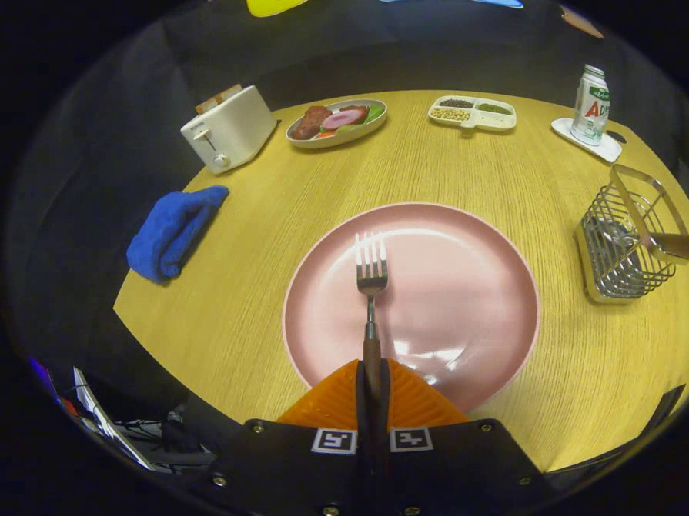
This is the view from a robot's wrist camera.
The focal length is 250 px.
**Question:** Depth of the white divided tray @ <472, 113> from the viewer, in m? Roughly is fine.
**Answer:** 0.34 metres

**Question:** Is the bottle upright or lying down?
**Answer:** The bottle is upright.

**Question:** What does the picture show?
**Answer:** A gripper holds a fork over a pink plate on a wooden table, with a toaster, a blue cloth, a dish of food, a divided tray, a bottle and a wire basket around it.

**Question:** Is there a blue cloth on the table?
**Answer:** Yes, there is a blue cloth on the table.

